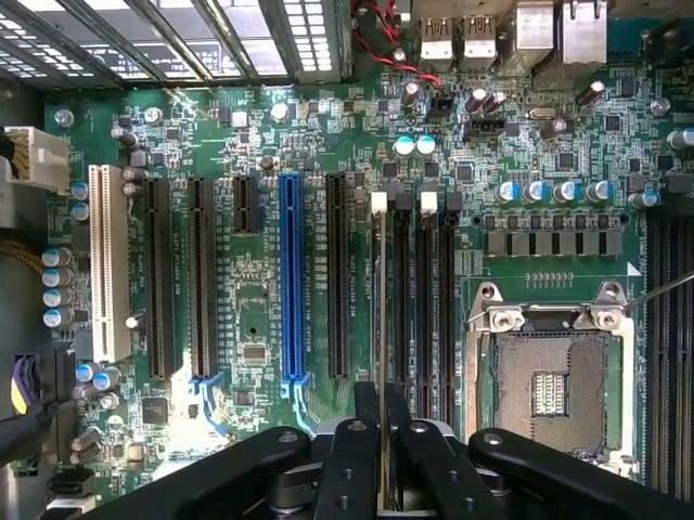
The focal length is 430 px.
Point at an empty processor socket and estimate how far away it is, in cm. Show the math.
Location: (555, 379)
Opposite edges: (496, 391), (603, 393)
Size in pixels = √((603 − 496)² + (393 − 391)²) = 107 px
Actual size ≈ 4.9 cm
Depth = focal length × actual size / size in pixels = 430 × 4.9 / 107 = 19.7 cm
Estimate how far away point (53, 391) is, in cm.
18.4
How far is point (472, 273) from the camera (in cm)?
19.3
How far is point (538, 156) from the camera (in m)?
0.191
